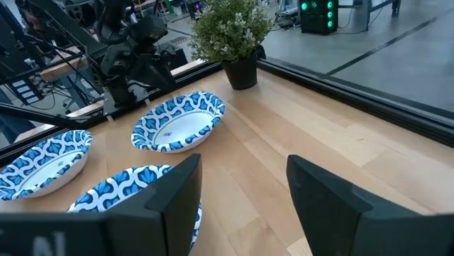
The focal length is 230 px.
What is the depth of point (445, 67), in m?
1.918
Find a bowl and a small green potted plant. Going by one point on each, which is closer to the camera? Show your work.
Bowl: at (177, 124), depth ≈ 49.9 cm
Small green potted plant: at (232, 25), depth ≈ 44.2 cm
Compare the depths: 44.2 < 49.9
Closer to the camera: small green potted plant
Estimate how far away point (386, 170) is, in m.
0.277
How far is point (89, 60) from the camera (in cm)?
54.0
